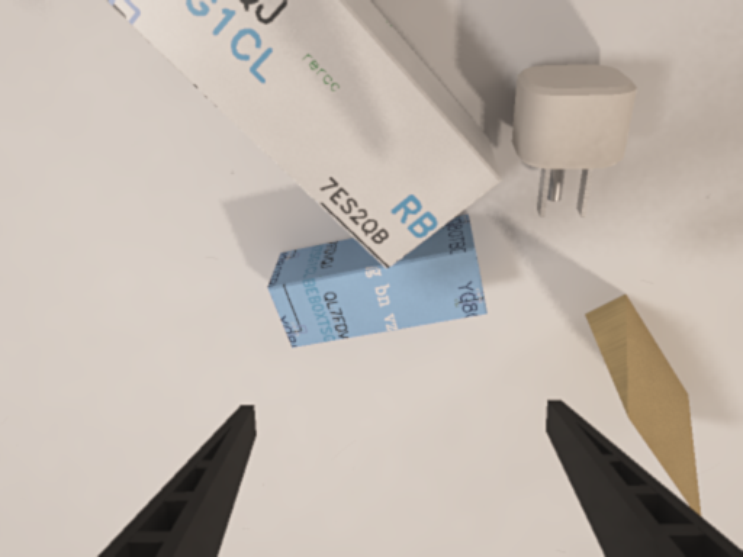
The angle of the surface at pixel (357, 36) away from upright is 89 degrees.
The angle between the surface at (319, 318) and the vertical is 90 degrees.
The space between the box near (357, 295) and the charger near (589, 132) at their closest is 2 cm.
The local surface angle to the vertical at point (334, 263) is 0 degrees.
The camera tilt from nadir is 32 degrees.
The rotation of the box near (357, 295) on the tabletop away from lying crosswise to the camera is 15 degrees.
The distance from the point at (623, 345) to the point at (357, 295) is 10 cm.
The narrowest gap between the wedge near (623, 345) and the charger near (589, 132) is 5 cm.
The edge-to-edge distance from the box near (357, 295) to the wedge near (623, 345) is 5 cm.
